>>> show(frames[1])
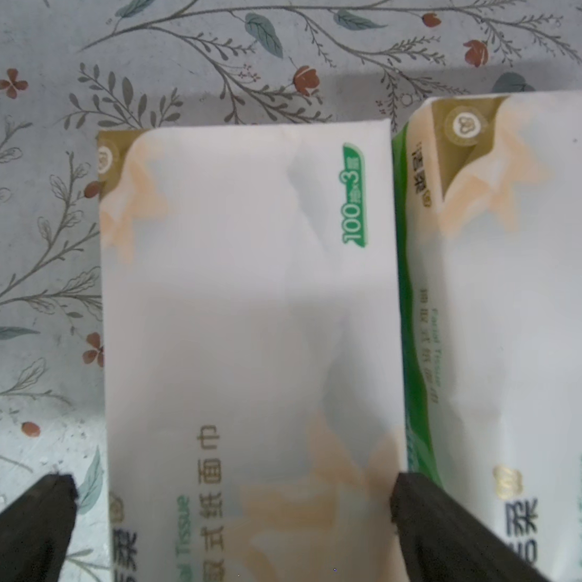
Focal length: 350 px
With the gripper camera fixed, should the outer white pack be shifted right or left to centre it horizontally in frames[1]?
Left

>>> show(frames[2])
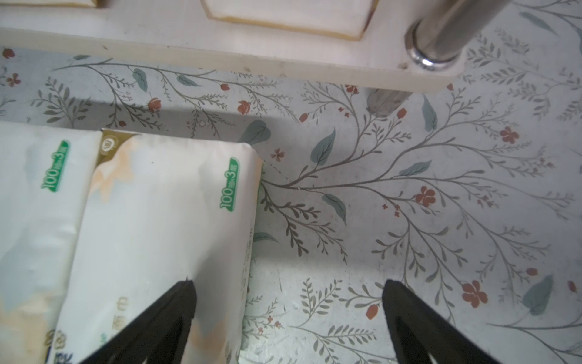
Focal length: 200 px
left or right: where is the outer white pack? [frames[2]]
Left

